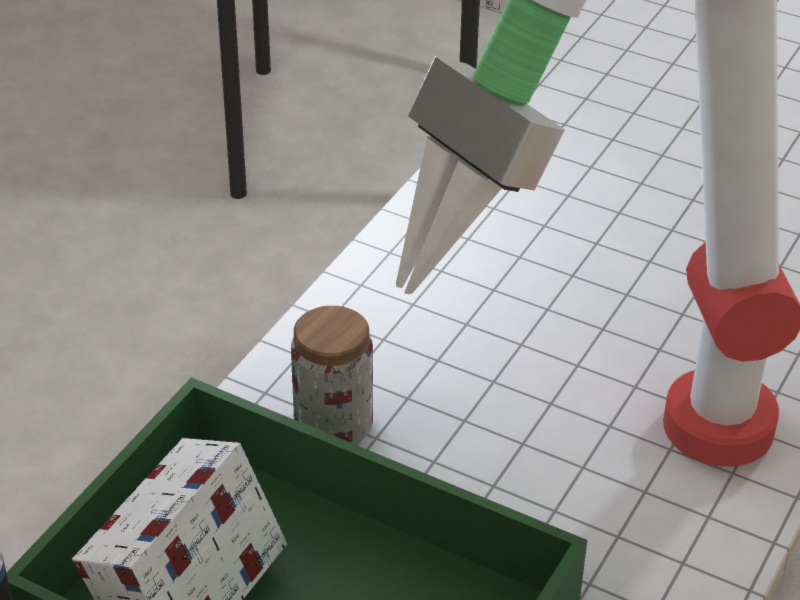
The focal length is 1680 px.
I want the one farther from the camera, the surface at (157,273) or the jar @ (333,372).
the surface at (157,273)
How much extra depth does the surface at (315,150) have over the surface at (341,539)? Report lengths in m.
1.52 m
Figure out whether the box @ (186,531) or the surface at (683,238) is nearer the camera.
the box @ (186,531)
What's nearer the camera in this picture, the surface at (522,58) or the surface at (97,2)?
the surface at (522,58)
